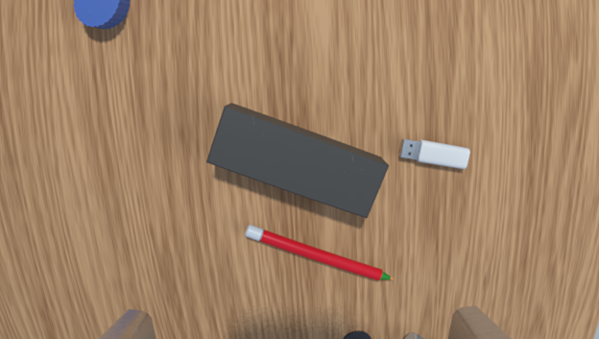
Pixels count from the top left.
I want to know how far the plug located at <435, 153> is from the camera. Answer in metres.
Around 0.262 m.
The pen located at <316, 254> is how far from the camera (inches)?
Around 11.0 in.
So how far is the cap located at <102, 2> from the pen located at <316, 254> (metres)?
Around 0.218 m.
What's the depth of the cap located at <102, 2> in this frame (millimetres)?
Around 231 mm.
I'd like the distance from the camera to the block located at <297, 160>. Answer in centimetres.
Around 24.3 cm.
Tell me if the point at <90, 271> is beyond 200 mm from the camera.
Yes.
